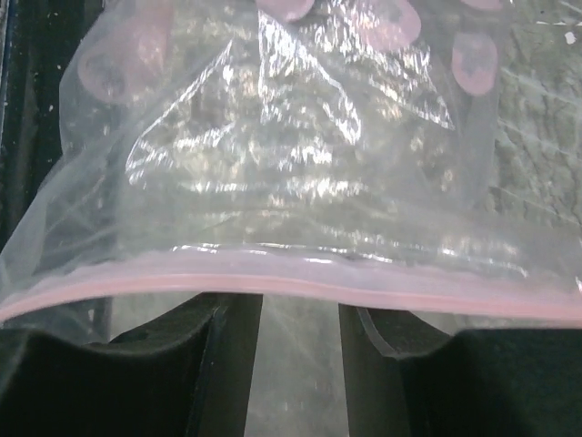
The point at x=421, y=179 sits 8.3 inches from the camera.
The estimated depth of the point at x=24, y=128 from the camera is 9.1 inches.
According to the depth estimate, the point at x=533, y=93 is 8.6 inches from the camera.
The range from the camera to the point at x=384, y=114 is 8.2 inches.
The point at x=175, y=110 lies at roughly 8.3 inches from the camera.
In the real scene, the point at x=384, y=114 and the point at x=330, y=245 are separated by 3.0 inches, point to point.
